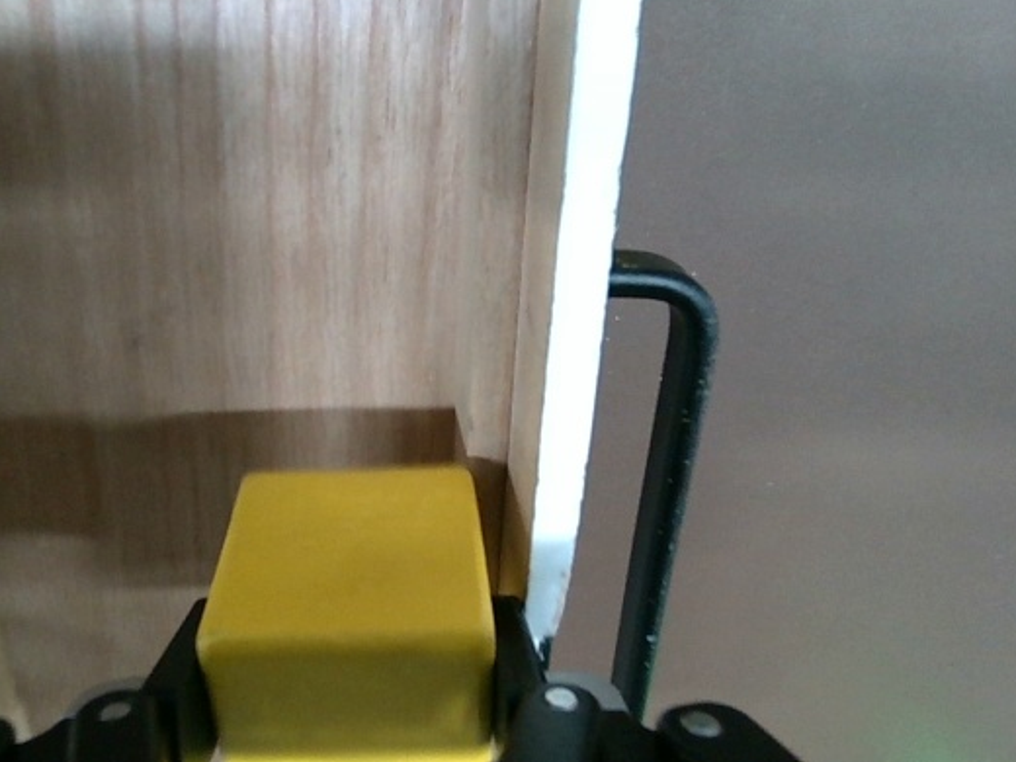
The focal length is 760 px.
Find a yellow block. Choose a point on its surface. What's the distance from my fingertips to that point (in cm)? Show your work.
Where the fingertips would meet: pixel (359, 632), depth ≈ 16.4 cm
Yellow block: pixel (346, 645), depth ≈ 13.4 cm
Forward = object depth − fingertip depth = 13.4 − 16.4 = -3.0 cm
Right of the fingertips ≈ 0.0 cm
Down from the fingertips ≈ -0.9 cm
Straight-line distance = √(forward² + right² + down²) = √((-3.0)² + 0.0² + (-0.9)²) = 3.1 cm
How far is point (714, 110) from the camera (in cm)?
29.8
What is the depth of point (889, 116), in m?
0.296
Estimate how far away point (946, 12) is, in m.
0.280
